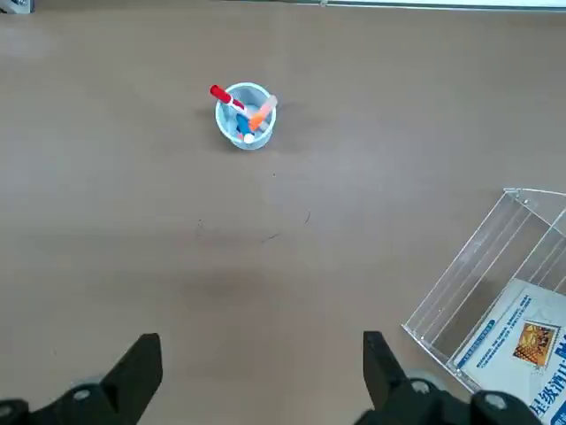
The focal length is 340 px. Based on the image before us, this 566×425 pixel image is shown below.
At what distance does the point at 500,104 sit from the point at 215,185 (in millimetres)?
530

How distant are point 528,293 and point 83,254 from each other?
2.413 ft

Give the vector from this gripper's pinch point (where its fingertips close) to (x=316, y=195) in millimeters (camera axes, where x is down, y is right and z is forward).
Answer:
(-88, 66, 458)

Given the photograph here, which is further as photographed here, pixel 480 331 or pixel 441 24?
pixel 441 24

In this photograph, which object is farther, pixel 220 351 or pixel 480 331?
pixel 220 351

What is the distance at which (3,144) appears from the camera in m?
0.605

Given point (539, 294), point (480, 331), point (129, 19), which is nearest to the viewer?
point (539, 294)

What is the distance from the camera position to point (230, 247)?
616 mm

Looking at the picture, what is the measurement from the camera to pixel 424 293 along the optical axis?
622mm

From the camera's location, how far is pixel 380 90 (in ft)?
1.990

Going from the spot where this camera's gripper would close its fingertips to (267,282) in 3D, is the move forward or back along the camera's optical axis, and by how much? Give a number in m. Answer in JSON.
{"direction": "forward", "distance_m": 0.464}

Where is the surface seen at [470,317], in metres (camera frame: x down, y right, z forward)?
(0.189, 0.342, 0.622)

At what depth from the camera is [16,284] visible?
0.616 m

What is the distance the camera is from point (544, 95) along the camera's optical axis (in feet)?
1.994

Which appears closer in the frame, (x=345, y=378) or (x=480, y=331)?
(x=480, y=331)

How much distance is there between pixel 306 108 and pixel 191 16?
259 millimetres

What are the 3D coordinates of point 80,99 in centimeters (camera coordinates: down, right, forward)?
(-20.3, -36.1, 60.4)

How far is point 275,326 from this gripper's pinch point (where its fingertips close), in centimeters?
49.1

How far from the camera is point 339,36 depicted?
60.2cm

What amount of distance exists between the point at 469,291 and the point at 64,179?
760mm

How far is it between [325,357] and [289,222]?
0.256m

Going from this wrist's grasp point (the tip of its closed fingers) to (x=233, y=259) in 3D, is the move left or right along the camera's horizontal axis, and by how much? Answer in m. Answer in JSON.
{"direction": "left", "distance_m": 0.082}

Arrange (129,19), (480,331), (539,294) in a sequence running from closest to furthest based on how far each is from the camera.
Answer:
(539,294), (480,331), (129,19)

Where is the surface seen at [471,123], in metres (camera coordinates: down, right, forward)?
(-0.162, 0.336, 0.610)

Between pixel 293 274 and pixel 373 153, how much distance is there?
261 mm

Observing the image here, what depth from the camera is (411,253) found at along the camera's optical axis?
0.619 m

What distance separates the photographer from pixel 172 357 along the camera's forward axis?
0.625 m
